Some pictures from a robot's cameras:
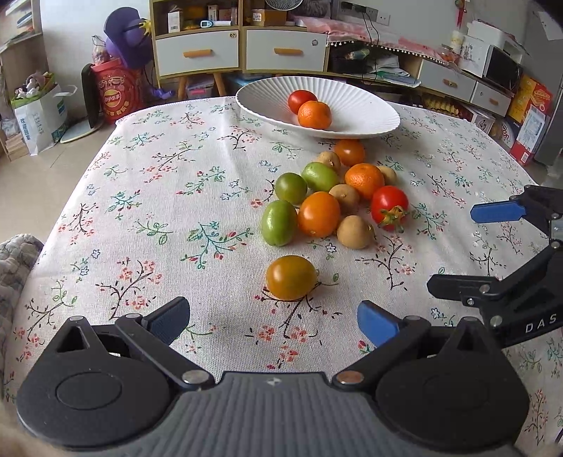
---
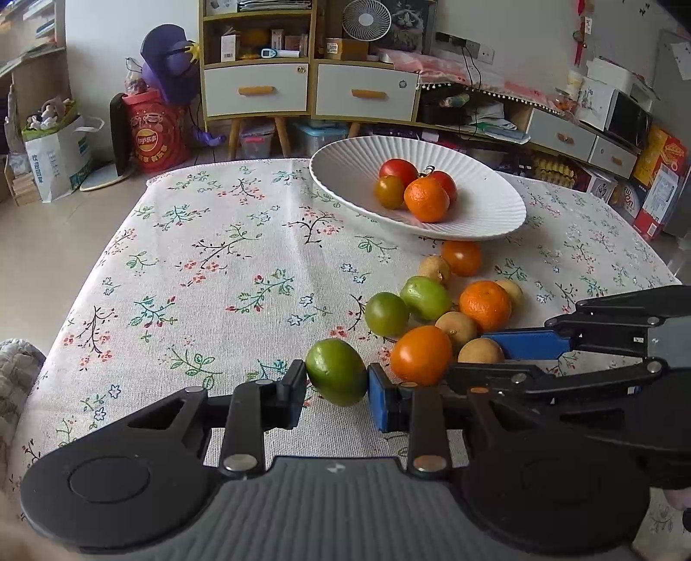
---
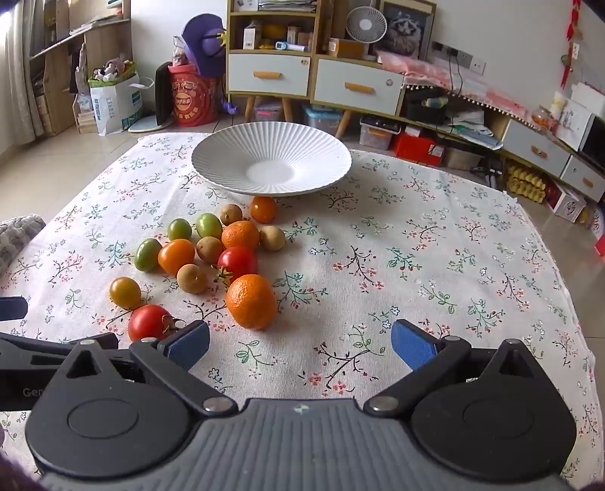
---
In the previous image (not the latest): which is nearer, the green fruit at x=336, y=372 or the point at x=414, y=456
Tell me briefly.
Should be the point at x=414, y=456.

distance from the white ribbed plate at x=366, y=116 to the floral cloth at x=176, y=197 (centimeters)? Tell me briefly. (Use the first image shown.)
25.2 centimetres

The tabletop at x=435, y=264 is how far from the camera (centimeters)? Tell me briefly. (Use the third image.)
Estimated at 27.5 centimetres.

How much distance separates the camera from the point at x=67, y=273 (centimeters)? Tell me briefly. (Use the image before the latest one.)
Estimated at 64.8 centimetres.

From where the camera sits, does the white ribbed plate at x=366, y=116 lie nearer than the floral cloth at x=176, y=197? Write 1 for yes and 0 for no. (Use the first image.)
0

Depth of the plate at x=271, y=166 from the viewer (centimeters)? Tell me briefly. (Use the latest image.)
Depth: 36.5 centimetres.

